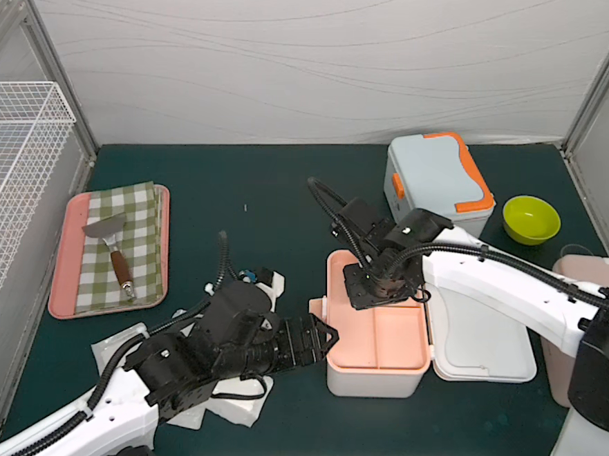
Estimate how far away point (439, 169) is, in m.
0.99
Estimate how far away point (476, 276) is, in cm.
54.0
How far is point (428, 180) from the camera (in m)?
0.98
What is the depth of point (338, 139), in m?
1.26
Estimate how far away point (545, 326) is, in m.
0.50
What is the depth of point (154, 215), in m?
1.10
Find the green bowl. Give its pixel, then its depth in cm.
(528, 219), 108.6 cm
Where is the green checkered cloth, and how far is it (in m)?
(140, 241), 1.050 m
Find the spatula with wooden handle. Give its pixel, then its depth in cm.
(115, 224), 108.2 cm
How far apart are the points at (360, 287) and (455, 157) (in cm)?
39.5
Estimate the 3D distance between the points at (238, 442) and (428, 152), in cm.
63.6
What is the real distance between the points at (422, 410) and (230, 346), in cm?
42.5
